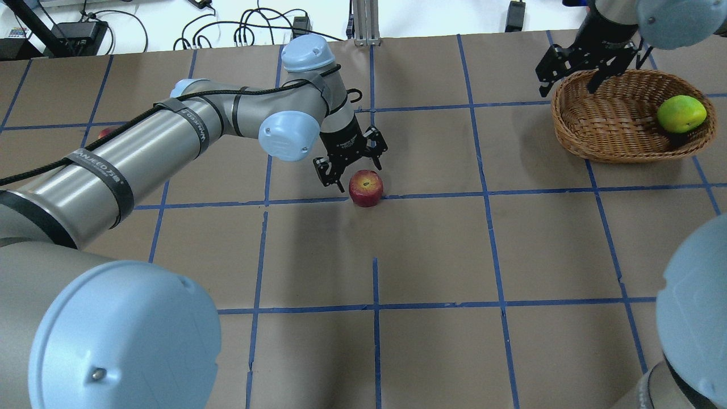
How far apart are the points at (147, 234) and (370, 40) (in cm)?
72.1
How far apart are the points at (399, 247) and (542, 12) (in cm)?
89.8
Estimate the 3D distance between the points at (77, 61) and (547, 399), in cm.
141.2
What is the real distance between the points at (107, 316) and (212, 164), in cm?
77.2
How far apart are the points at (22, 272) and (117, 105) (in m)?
0.959
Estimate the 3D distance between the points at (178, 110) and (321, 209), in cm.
42.5
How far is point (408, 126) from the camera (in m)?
0.952
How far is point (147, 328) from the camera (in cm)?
23.0
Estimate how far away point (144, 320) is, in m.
0.229
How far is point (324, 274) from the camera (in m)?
0.820
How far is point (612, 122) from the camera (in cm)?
90.8
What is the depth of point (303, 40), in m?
0.596
